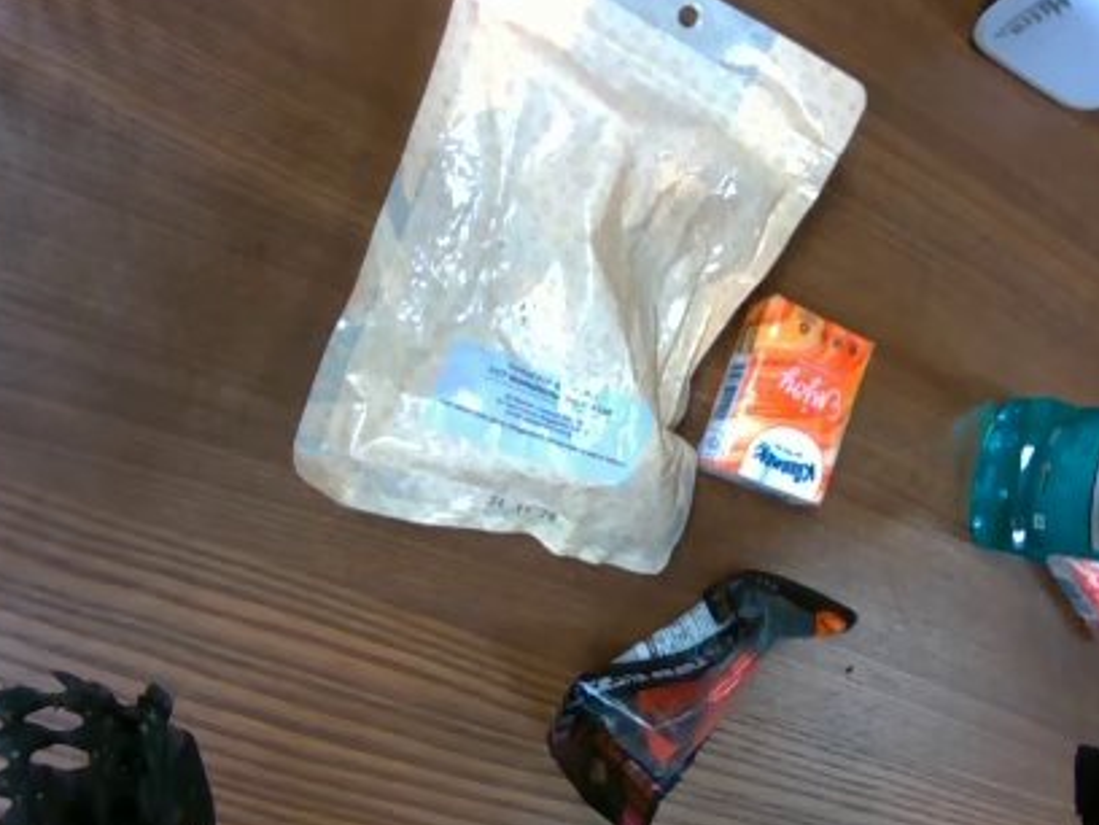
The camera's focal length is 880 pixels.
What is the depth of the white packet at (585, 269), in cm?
32.7
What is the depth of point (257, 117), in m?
0.30
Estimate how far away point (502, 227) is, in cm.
31.3
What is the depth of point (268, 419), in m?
0.31
